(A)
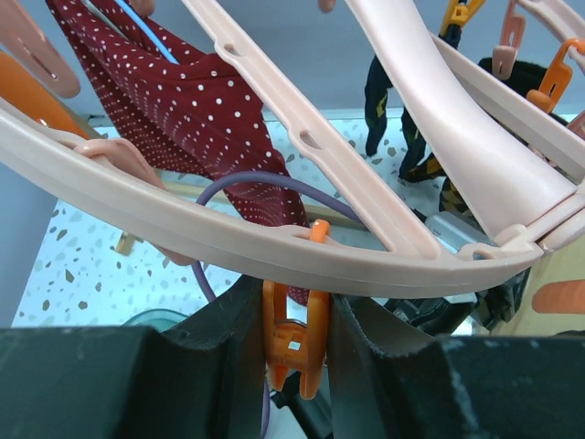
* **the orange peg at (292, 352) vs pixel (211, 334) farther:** the orange peg at (292, 352)
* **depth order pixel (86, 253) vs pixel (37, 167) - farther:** pixel (86, 253)
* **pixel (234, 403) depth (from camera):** 2.7 inches
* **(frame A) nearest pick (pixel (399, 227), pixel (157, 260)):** pixel (399, 227)
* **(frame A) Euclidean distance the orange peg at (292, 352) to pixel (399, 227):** 2.1 inches
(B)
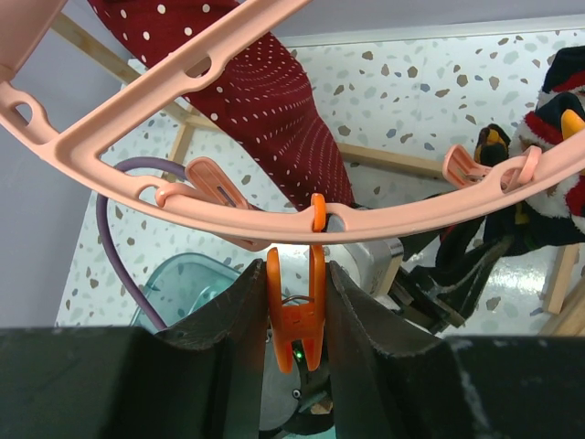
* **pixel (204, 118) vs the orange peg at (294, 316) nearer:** the orange peg at (294, 316)
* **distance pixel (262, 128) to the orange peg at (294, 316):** 4.5 inches
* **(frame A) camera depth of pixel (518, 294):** 12.0 inches
